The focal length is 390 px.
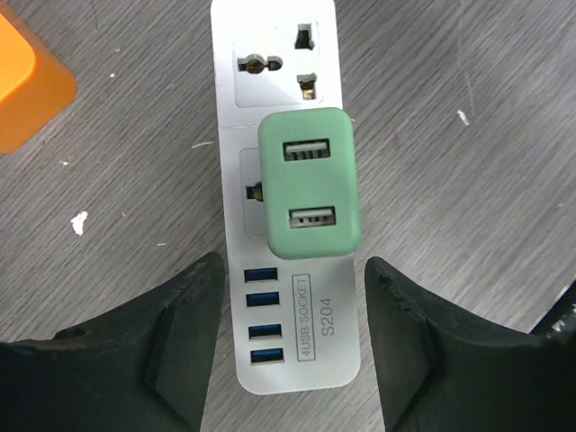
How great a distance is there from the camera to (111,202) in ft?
0.578

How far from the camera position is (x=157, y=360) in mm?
81

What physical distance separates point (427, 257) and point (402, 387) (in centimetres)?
9.9

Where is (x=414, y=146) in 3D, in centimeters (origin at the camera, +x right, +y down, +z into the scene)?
(6.0, -3.3, 18.3)

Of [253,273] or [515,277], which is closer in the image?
[253,273]

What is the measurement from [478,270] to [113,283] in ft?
0.557

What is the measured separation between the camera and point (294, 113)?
0.335 ft

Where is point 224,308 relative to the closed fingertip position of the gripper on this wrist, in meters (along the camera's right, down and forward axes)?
(-0.031, 0.023, 0.029)

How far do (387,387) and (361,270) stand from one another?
0.075 metres

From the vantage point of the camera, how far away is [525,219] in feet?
0.606

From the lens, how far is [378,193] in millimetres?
182

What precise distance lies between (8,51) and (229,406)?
16.9 cm

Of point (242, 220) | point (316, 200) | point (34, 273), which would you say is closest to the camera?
point (316, 200)

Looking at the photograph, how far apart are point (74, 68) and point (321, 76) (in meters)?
0.113

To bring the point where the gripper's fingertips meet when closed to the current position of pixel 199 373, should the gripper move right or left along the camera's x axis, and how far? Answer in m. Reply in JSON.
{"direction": "left", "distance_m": 0.028}

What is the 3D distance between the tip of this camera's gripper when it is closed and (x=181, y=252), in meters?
0.057

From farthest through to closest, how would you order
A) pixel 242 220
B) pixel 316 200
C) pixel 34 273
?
1. pixel 34 273
2. pixel 242 220
3. pixel 316 200

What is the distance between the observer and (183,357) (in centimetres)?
9.9

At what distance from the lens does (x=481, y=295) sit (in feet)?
0.602

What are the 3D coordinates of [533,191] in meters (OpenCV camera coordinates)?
(0.120, -0.012, 0.185)

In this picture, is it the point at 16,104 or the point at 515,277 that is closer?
the point at 16,104

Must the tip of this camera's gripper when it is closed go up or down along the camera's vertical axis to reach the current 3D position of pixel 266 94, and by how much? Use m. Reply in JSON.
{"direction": "up", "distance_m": 0.065}

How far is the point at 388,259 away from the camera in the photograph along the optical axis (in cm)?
18.2

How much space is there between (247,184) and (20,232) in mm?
109

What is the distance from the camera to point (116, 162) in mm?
177

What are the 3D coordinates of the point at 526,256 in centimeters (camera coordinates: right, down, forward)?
(11.6, 2.0, 18.5)

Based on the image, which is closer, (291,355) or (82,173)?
(291,355)
